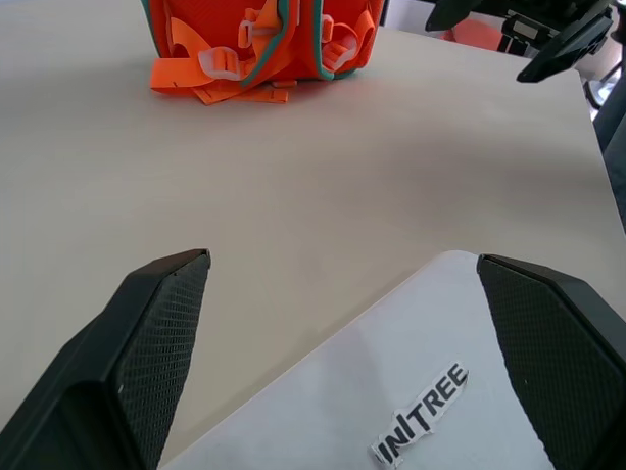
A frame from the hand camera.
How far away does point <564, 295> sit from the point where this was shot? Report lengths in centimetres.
Somewhere near 7 cm.
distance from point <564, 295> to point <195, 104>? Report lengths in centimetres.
Just about 37 cm.
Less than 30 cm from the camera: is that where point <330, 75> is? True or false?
False
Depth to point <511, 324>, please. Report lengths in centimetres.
The depth is 9 cm.
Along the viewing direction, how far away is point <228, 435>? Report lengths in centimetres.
Point <228, 435> sits about 15 cm away.
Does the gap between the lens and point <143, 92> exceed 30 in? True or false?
False
